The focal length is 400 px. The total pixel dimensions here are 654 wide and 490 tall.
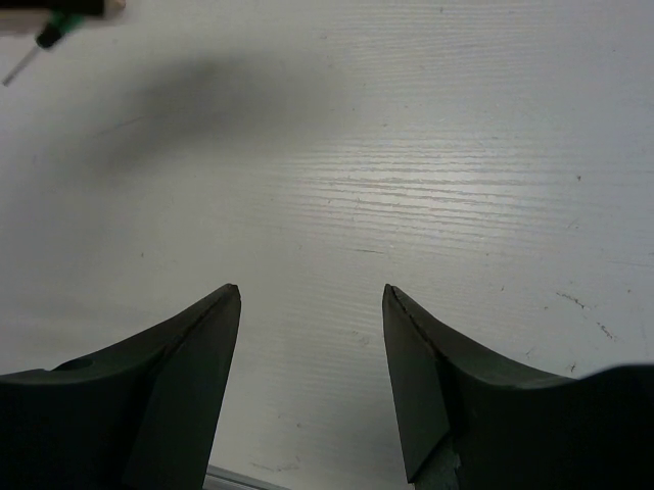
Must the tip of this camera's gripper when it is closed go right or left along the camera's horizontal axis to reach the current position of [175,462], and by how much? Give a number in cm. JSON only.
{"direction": "left", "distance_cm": 2.8}

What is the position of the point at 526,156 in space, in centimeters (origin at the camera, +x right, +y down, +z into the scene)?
(11.3, -5.4, 22.6)

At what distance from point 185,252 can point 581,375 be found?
0.841ft

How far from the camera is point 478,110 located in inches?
9.28

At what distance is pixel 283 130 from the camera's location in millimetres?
271

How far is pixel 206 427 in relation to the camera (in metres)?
0.112

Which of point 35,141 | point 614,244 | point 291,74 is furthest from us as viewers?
point 35,141

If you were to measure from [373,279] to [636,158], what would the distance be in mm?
155

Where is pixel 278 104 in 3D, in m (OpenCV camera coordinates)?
(-0.034, -0.101, 0.274)

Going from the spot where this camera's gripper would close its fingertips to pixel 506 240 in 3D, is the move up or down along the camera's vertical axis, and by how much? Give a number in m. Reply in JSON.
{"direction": "up", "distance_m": 0.023}

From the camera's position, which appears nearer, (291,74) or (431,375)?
(431,375)

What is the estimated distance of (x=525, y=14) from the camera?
0.233 m

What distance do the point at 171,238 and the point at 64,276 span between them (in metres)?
0.104

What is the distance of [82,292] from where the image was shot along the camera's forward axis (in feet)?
1.018

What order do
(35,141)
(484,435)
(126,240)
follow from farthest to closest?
1. (35,141)
2. (126,240)
3. (484,435)

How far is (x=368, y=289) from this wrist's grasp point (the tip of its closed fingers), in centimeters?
10.1

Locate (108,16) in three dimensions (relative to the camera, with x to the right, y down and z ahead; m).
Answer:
(-0.180, -0.193, 0.326)

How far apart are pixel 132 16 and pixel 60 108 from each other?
97 millimetres

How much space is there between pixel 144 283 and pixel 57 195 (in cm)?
11.6

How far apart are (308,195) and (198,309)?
15.9 centimetres

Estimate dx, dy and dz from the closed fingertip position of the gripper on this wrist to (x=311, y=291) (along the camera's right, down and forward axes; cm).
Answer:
(-0.4, 0.9, 10.6)

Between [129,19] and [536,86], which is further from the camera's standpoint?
[129,19]

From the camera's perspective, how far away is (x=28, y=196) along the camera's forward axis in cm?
33.6

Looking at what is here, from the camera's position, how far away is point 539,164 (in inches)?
8.80

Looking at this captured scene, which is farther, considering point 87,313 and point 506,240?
point 87,313

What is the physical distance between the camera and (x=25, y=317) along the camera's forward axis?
326mm

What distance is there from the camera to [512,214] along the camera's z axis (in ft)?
0.740
